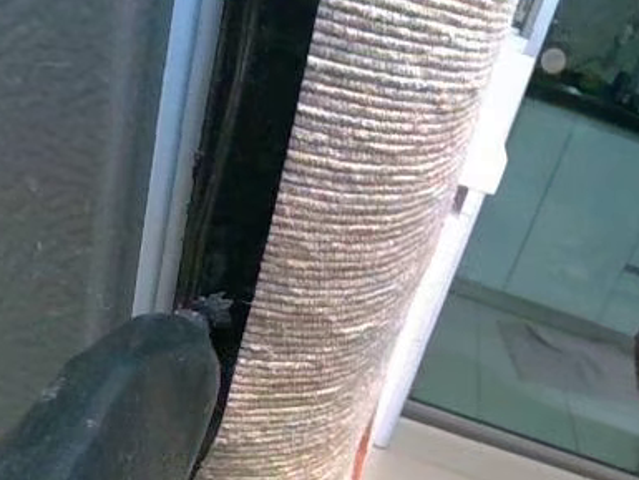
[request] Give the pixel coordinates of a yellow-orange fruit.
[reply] yellow-orange fruit not visible
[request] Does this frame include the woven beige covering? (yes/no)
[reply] yes
